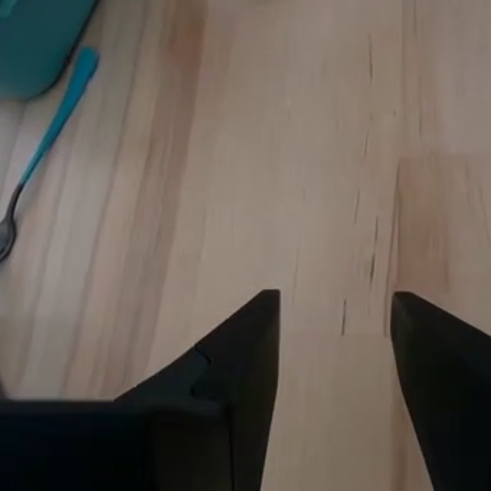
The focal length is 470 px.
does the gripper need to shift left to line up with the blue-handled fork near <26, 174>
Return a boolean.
true
